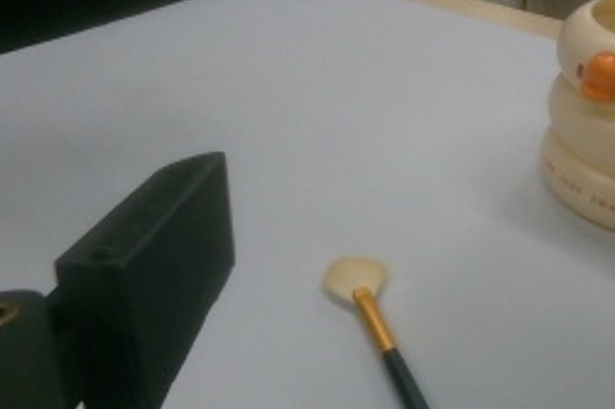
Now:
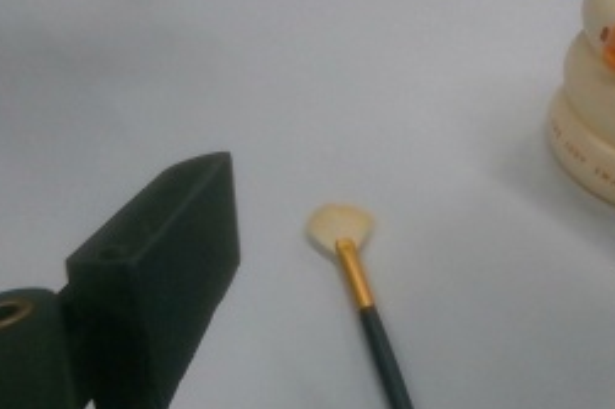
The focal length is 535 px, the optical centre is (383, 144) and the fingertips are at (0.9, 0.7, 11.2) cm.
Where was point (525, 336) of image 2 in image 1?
[546, 364]
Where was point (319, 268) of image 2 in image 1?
[339, 319]
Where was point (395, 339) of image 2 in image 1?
[421, 378]
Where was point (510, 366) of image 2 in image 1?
[535, 394]
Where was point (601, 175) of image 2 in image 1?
[598, 202]
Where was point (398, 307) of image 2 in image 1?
[419, 348]
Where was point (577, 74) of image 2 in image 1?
[561, 112]
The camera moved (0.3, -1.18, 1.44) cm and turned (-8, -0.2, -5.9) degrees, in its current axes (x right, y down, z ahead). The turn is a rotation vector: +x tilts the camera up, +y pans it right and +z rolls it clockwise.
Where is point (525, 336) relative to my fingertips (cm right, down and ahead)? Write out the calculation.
In image 1: (546, 364)
Lens distortion: small
Corrected for the turn = (546, 364) rotated by (8, 0.2, 5.9) degrees = (522, 296)
Disparity in y = 296 − 336 = -40 px
Pixels from centre = 296 − 144 = 152 px
Depth = (focal length × move down − pixels from centre × move ahead) ÷ disparity = (535 × (-1.18) − 152 × 1.44) ÷ (-40) = (-631.3 − 218.88) ÷ (-40) = -850.18 ÷ (-40) = 21.3 cm
Right of the camera = (x − centre x) × depth ÷ focal length = (525 − 383) × 21.3 ÷ 535 = 5.7 cm
Down from the camera = (y − centre y) × depth ÷ focal length = (336 − 144) × 21.3 ÷ 535 = 7.6 cm
From the fingertips = (right, down, depth) − fingertips = (5.7, 7.6, 21.3) − (0.9, 0.7, 11.2) = (4.8, 6.9, 10.1) cm
Between the fingers? no
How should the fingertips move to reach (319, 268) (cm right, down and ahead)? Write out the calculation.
In image 1: (339, 319)
Lens distortion: small
Corrected for the turn = (339, 319) rotated by (8, 0.2, 5.9) degrees = (329, 234)
Disparity in y = 234 − 268 = -34 px
Pixels from centre = 234 − 144 = 90 px
Depth = (focal length × move down − pixels from centre × move ahead) ÷ disparity = (535 × (-1.18) − 90 × 1.44) ÷ (-34) = (-631.3 − 129.6) ÷ (-34) = -760.9 ÷ (-34) = 22.4 cm
Right of the camera = (x − centre x) × depth ÷ focal length = (319 − 383) × 22.4 ÷ 535 = -2.7 cm
Down from the camera = (y − centre y) × depth ÷ focal length = (268 − 144) × 22.4 ÷ 535 = 5.2 cm
From the fingertips = (right, down, depth) − fingertips = (-2.7, 5.2, 22.4) − (0.9, 0.7, 11.2) = (-3.6, 4.5, 11.2) cm
Between the fingers? no
